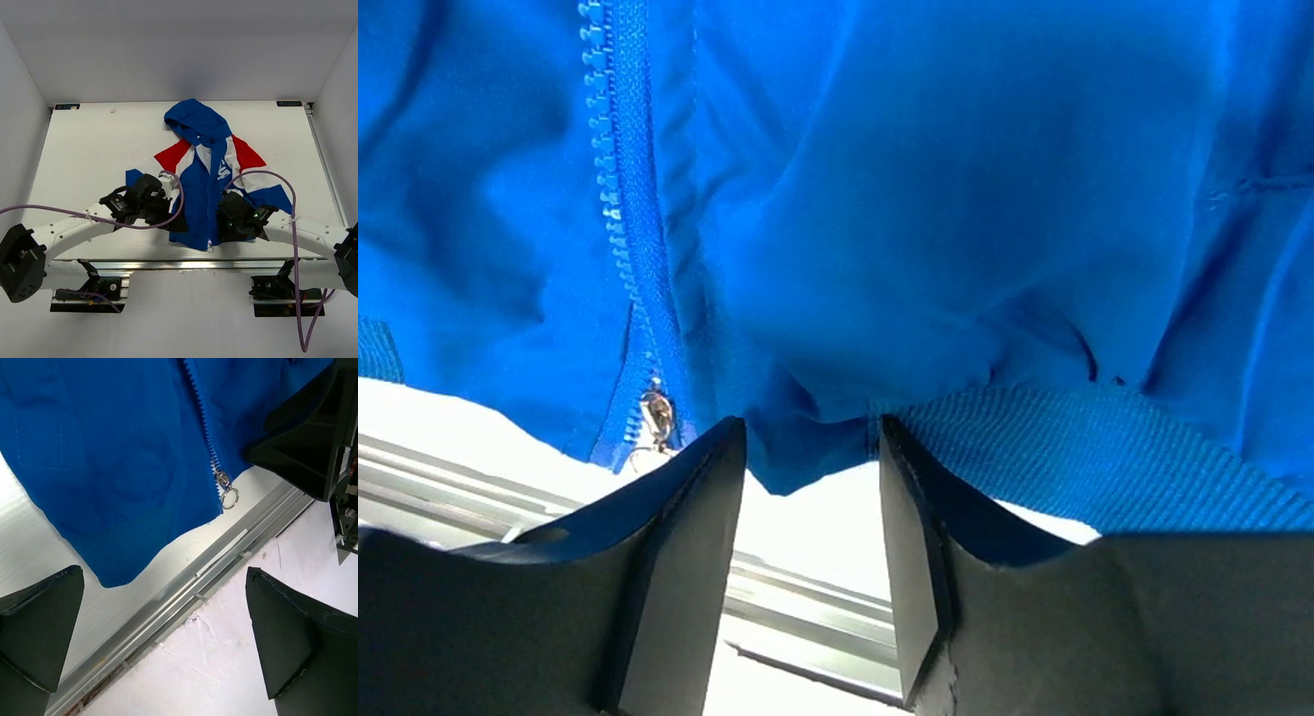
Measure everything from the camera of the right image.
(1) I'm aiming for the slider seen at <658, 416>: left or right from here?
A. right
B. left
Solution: B
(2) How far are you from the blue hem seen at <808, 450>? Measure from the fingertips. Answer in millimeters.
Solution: 5 millimeters
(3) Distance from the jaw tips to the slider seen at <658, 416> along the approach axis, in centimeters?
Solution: 0.9 centimeters
